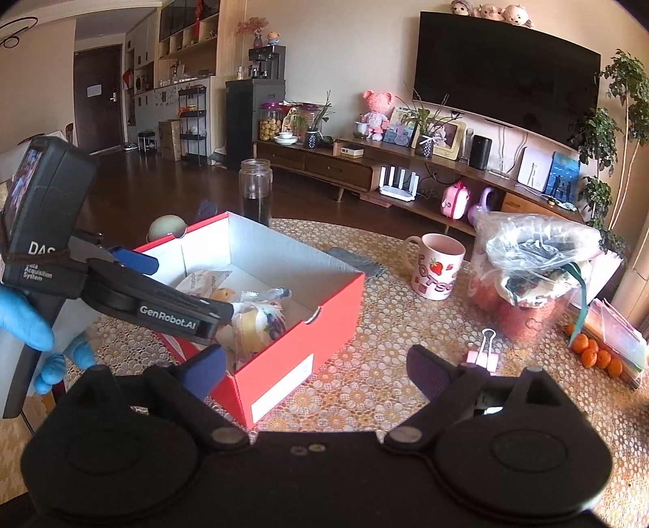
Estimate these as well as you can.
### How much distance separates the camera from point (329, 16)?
173.4 cm.

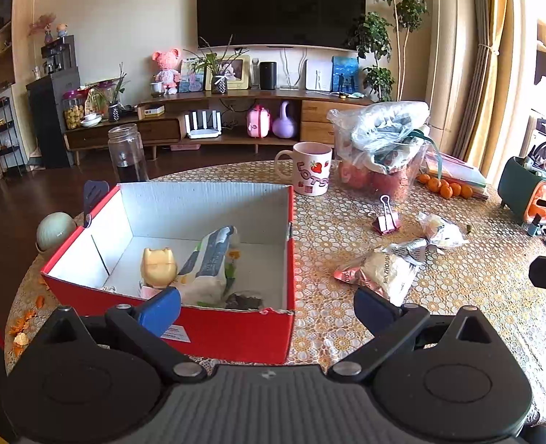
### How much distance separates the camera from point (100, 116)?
178.0 cm.

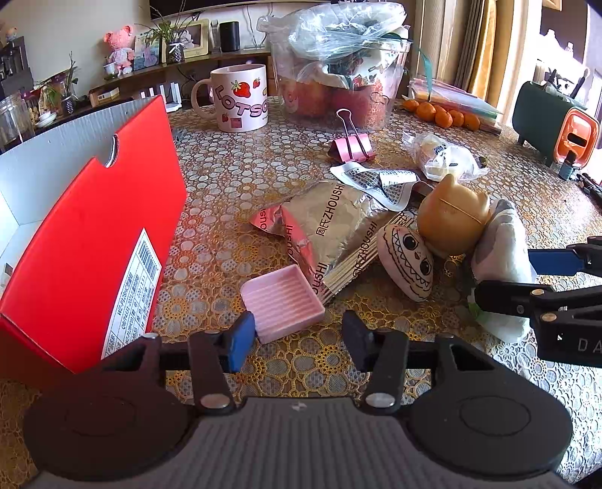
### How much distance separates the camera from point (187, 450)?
4.2 cm.

